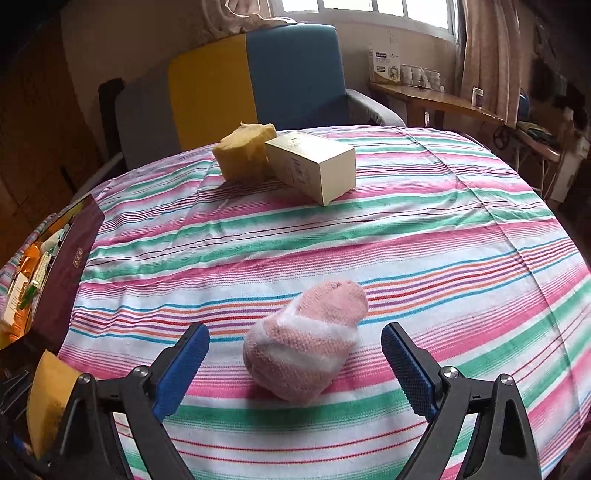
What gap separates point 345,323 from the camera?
0.102 meters

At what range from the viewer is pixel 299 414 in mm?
103

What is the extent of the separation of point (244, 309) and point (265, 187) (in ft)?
0.535

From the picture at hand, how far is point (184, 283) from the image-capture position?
177 millimetres

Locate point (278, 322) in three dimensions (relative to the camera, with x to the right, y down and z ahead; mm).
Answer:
(-7, 28, 97)

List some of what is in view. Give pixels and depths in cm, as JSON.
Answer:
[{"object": "untouched sock", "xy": [305, 342], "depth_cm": 9.2}]

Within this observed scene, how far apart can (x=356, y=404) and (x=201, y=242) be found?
7.47 inches

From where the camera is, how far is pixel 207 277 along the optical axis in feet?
0.583

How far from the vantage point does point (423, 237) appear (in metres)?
0.177

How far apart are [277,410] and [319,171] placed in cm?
18.8

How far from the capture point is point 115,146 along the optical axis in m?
0.830

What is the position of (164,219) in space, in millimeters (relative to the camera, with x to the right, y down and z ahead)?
(-165, -51, 251)

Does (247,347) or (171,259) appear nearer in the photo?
(247,347)

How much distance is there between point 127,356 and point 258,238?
153 mm

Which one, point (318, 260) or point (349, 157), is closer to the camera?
point (318, 260)

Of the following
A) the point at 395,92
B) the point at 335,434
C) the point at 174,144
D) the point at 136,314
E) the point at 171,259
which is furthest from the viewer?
the point at 174,144

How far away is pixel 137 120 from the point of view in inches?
29.32

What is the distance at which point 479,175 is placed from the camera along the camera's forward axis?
0.238 meters
